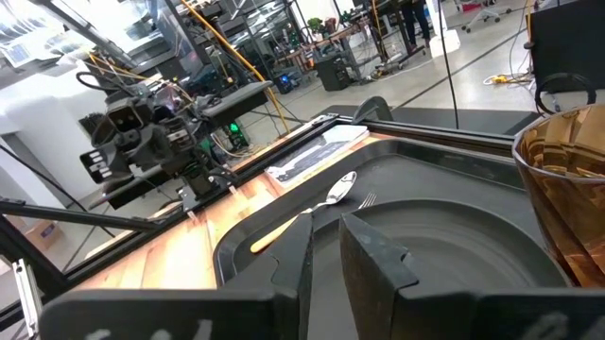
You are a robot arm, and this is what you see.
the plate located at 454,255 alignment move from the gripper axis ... right by 14.2 centimetres, down by 12.7 centimetres
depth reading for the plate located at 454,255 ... 30.0 centimetres
